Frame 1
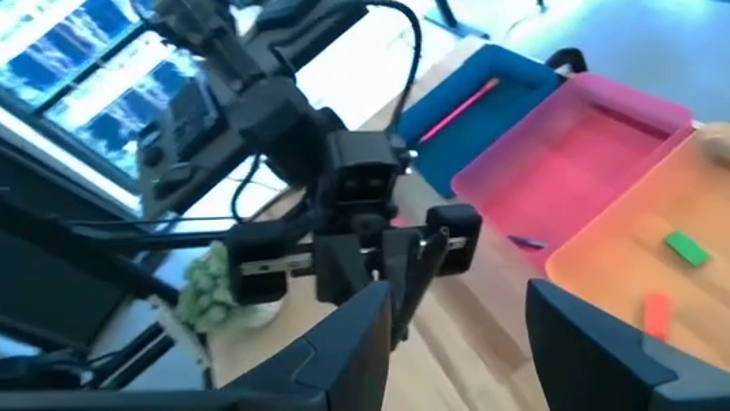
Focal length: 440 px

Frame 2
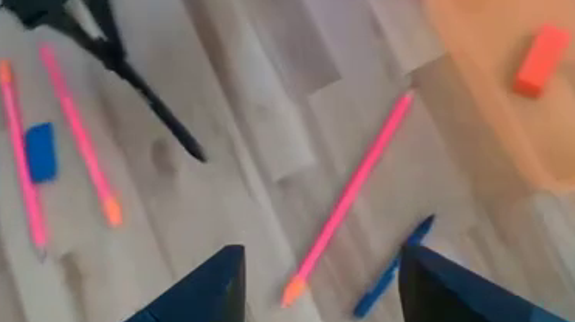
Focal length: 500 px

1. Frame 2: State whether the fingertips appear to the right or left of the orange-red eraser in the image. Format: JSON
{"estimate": "left"}
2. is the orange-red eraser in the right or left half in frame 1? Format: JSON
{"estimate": "right"}
